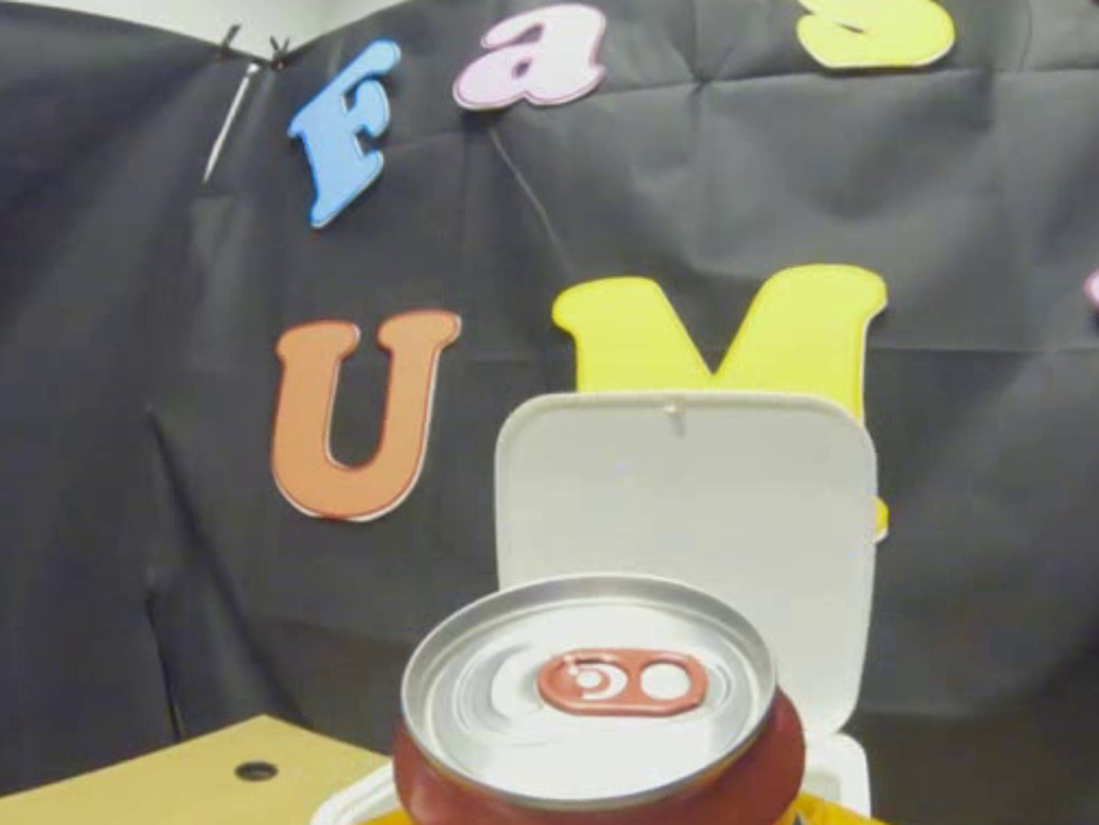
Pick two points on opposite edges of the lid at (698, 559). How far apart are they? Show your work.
Real size: about 19.9 cm
Opposite edges: (496, 546), (871, 571)
Size in the image = sqrt((871 - 496)^2 + (571 - 546)^2) = 376 px
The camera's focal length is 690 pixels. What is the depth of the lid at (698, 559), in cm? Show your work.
Depth = focal length * real size / size in the image = 690 * 19.9 / 376 = 36.5 cm
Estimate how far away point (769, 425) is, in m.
0.32
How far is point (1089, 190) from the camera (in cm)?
52.7
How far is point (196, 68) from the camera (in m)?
0.91
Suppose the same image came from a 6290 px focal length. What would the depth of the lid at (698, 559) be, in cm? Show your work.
Depth = focal length * real size / size in the image = 6290 * 19.9 / 376 = 332.9 cm
